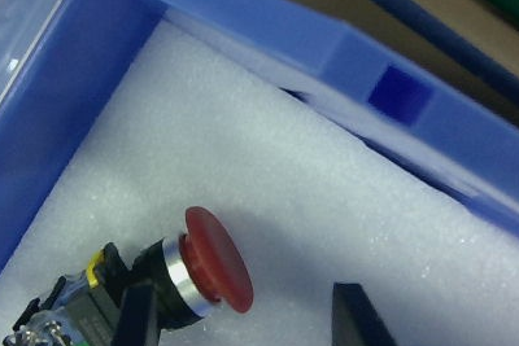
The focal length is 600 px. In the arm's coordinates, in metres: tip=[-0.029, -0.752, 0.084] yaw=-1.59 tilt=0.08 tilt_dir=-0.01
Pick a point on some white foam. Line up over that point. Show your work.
White foam: pixel (322, 180)
Spot straight below the gripper: (235, 283)
Offset right in the picture ≈ 0.035 m
Offset up in the picture ≈ 0.026 m
Picture right, in the arm's axes = (cos(yaw), sin(yaw)) = (cos(-1.59), sin(-1.59)) = (-0.019, -1.000)
Picture up, in the arm's axes = (-sin(yaw), cos(yaw)) = (1.000, -0.019)
Move = offset right × picture right + offset up × picture up = 0.035 × (-0.019, -1.000) + 0.026 × (1.000, -0.019) = (0.025, -0.035) m
Goal = tip + move = (-0.029, -0.752) + (0.025, -0.035) = (-0.004, -0.787) m
Length of the move = √(0.025² + (-0.035)²) = 0.043 m
Lined up to begin with (within 0.02 m)? 0.043 ≥ 0.02, so no
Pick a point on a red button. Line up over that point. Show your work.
Red button: pixel (174, 283)
Spot straight below the gripper: (235, 283)
Offset right in the picture ≈ -0.020 m
Offset up in the picture ≈ 0.001 m
Picture right, in the arm's axes = (cos(yaw), sin(yaw)) = (cos(-1.59), sin(-1.59)) = (-0.019, -1.000)
Picture up, in the arm's axes = (-sin(yaw), cos(yaw)) = (1.000, -0.019)
Move = offset right × picture right + offset up × picture up = -0.020 × (-0.019, -1.000) + 0.001 × (1.000, -0.019) = (0.001, 0.020) m
Goal = tip + move = (-0.029, -0.752) + (0.001, 0.020) = (-0.028, -0.732) m
Length of the move = √(0.001² + 0.020²) = 0.02002 m
Lined up to begin with (within 0.02 m)? 0.02002 ≥ 0.02, so no
